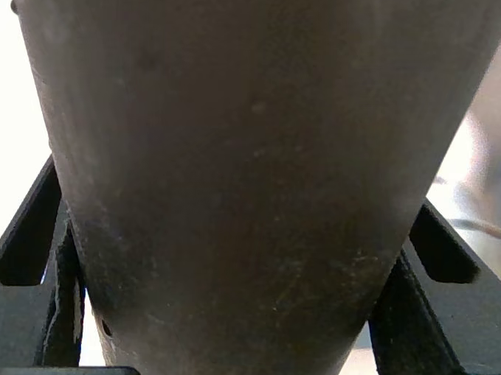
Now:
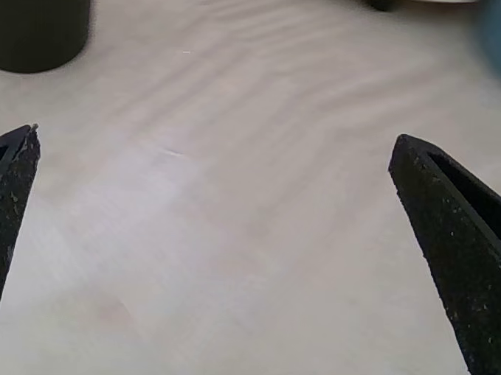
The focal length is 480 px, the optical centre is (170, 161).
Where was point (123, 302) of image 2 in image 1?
out of view
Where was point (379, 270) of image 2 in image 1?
out of view
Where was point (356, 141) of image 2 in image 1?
out of view
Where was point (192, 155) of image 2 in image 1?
out of view
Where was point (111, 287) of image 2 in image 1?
out of view
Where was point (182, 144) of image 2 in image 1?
out of view
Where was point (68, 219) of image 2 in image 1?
out of view
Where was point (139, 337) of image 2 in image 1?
out of view
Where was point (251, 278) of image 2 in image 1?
out of view
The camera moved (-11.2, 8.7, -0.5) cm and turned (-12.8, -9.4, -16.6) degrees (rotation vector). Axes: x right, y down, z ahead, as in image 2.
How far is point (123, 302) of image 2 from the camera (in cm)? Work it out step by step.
Match in image 1: out of view, so can't triangulate
Depth ≈ 16.8 cm
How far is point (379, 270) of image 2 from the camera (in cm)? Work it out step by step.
Match in image 1: out of view, so can't triangulate
Depth ≈ 18.8 cm
